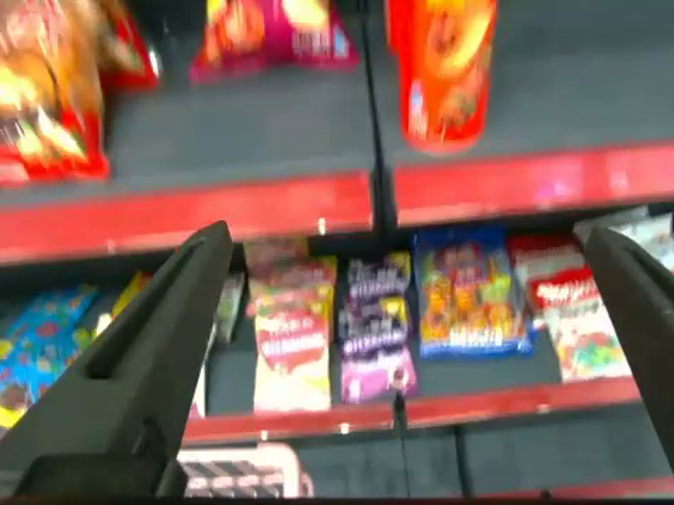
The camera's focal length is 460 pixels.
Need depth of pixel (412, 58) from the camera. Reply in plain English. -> The camera is 30.6 centimeters from pixel (412, 58).
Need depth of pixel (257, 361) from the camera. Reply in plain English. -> The camera is 71.4 centimeters from pixel (257, 361).
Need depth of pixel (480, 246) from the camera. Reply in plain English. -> The camera is 75.3 centimeters from pixel (480, 246).
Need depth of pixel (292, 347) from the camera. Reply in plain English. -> The camera is 68.5 centimeters from pixel (292, 347).
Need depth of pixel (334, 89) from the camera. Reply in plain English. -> The camera is 42.2 centimeters from pixel (334, 89).
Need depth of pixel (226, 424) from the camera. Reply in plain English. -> The camera is 66.1 centimeters from pixel (226, 424).
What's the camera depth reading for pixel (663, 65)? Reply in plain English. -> Maybe 37.1 centimeters.
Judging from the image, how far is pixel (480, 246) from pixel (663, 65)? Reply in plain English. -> It's about 41.4 centimeters.
